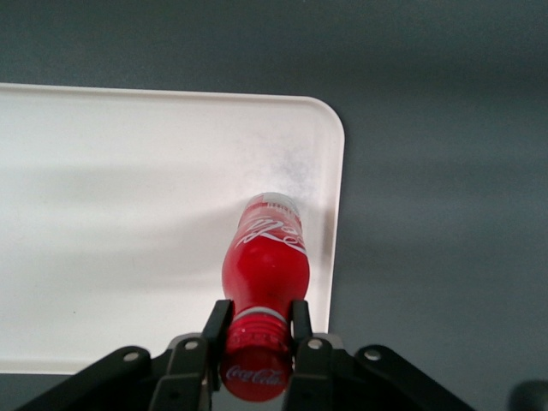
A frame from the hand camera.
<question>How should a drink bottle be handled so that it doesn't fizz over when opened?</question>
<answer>Gently, without shaking it</answer>
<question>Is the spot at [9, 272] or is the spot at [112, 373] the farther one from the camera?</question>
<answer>spot at [9, 272]</answer>
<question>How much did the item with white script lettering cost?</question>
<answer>Can't tell from the photo</answer>
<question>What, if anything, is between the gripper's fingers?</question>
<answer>A red Coca-Cola bottle</answer>
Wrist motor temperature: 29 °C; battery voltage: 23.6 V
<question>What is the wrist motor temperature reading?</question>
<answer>29 °C</answer>
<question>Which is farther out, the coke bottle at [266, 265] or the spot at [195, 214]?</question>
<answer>spot at [195, 214]</answer>
